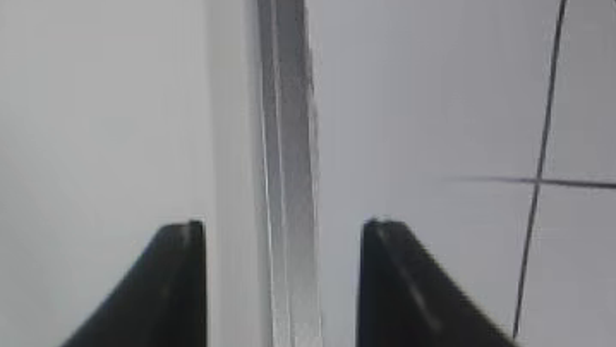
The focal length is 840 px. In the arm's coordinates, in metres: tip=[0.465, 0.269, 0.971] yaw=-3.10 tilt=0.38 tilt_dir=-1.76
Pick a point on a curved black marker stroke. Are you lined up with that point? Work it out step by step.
Curved black marker stroke: pixel (539, 179)
Going straight down, the gripper lands at: (233, 153)
Gap right in the image ≈ 0.107 m
Gap up in the image ≈ -0.009 m
Image right, in the arm's axes = (cos(yaw), sin(yaw)) = (cos(-3.10), sin(-3.10)) = (-0.999, -0.042)
Image up, in the arm's axes = (-sin(yaw), cos(yaw)) = (0.042, -0.999)
Move = gap right × image right + gap up × image up = 0.107 × (-0.999, -0.042) + (-0.009) × (0.042, -0.999) = (-0.107, 0.004) m
Goal = tip + move = (0.465, 0.269) + (-0.107, 0.004) = (0.358, 0.273) m
Length of the move = √((-0.107)² + 0.004²) = 0.107 m
Lined up (within 0.02 m)? 0.107 ≥ 0.02, so no
